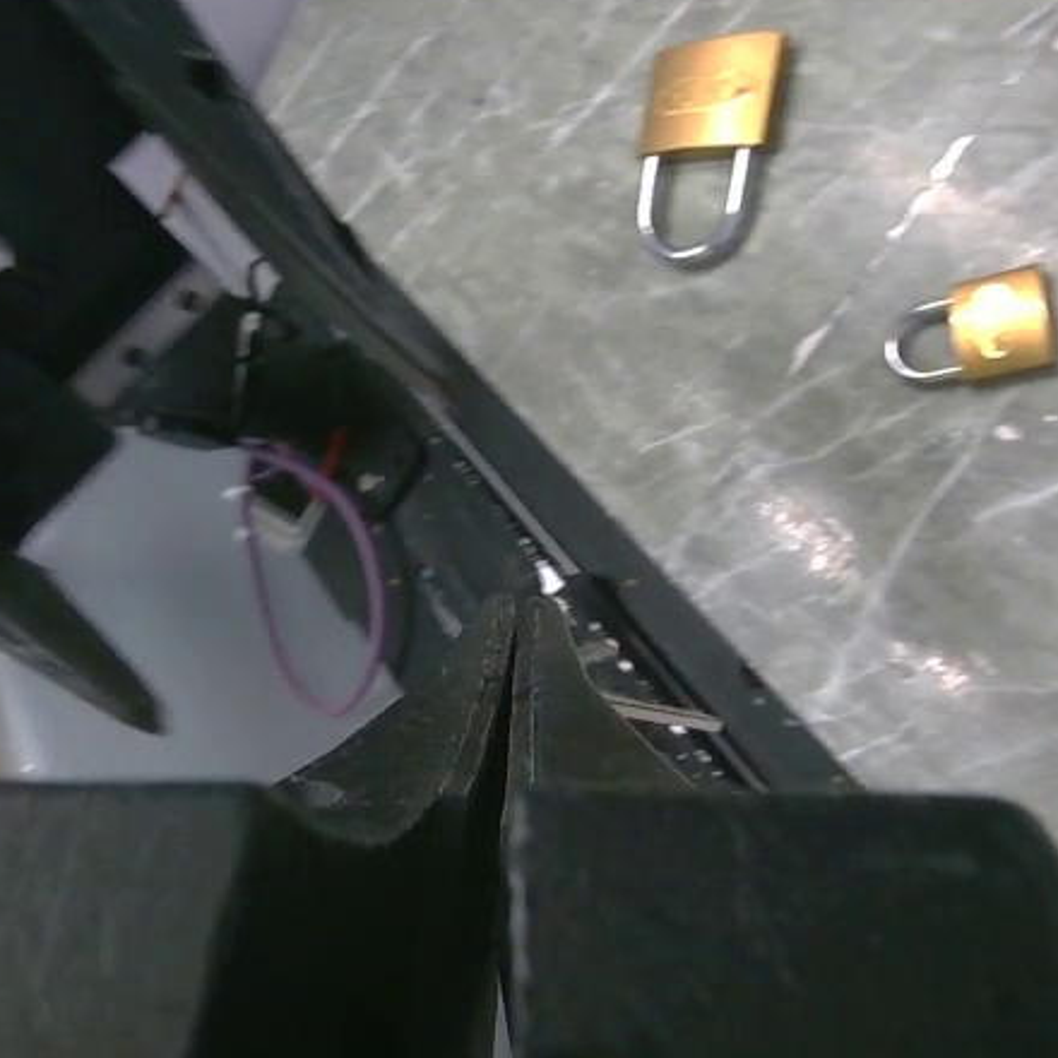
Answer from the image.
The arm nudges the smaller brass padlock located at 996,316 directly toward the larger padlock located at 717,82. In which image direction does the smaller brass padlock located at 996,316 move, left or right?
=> left
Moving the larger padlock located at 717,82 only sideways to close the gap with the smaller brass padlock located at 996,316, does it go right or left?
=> right
